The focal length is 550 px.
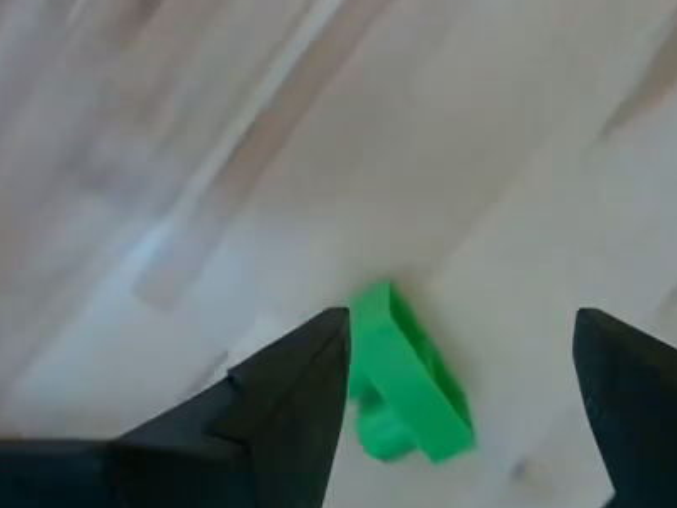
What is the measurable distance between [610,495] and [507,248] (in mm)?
139

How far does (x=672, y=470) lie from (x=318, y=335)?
56 millimetres

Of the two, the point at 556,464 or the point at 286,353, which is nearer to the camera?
the point at 286,353

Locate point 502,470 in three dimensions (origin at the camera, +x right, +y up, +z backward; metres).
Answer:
(0.073, -0.097, -0.239)

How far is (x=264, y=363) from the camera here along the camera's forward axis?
0.265 feet

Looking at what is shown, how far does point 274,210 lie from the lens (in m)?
0.204

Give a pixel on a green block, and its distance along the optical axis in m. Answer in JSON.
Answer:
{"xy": [404, 387], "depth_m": 0.190}

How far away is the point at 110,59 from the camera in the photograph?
18.9 centimetres

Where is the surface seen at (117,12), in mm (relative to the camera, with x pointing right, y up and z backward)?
(-70, 77, -185)

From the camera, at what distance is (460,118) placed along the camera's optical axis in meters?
0.194

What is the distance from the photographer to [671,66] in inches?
7.39

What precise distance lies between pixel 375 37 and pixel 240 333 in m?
0.120

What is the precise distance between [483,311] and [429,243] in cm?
3.7

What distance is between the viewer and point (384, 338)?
185 millimetres

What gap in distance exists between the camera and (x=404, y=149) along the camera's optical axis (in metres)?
0.197

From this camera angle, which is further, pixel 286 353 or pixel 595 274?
pixel 595 274

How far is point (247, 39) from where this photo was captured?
18.7cm

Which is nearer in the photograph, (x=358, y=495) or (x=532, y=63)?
(x=532, y=63)
